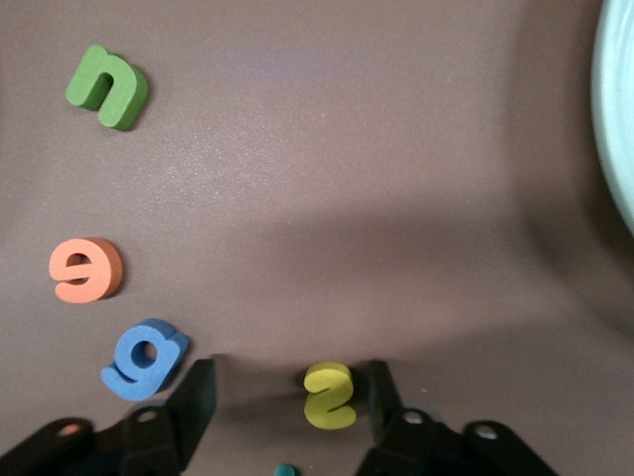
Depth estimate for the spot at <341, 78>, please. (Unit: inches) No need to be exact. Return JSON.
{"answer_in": 6}

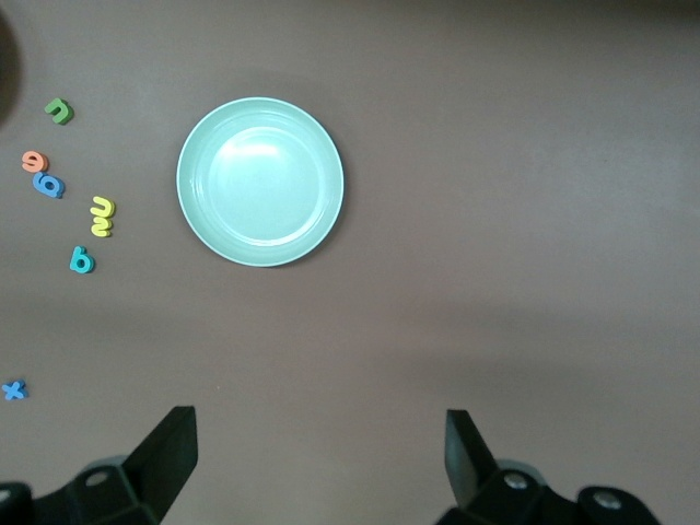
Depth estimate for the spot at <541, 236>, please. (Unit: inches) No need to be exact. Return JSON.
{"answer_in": 21}

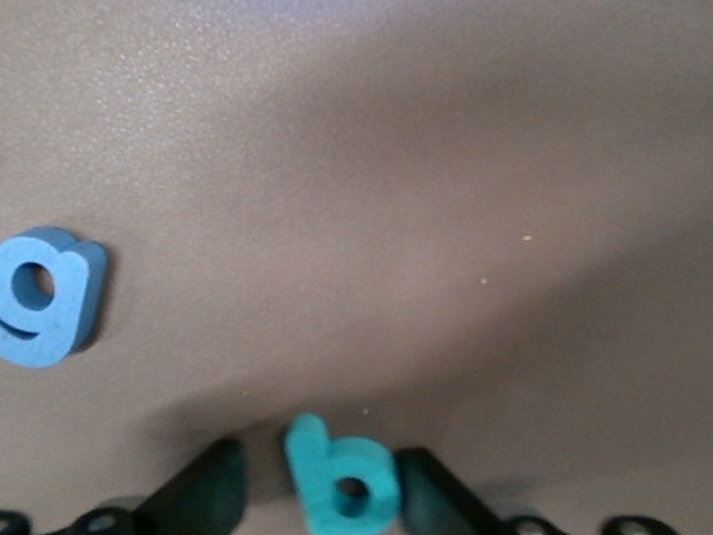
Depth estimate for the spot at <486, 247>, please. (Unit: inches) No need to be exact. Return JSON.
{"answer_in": 5}

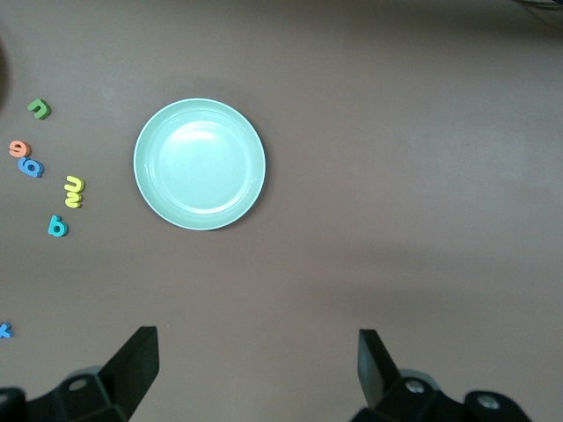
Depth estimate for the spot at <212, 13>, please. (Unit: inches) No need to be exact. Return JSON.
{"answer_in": 20}

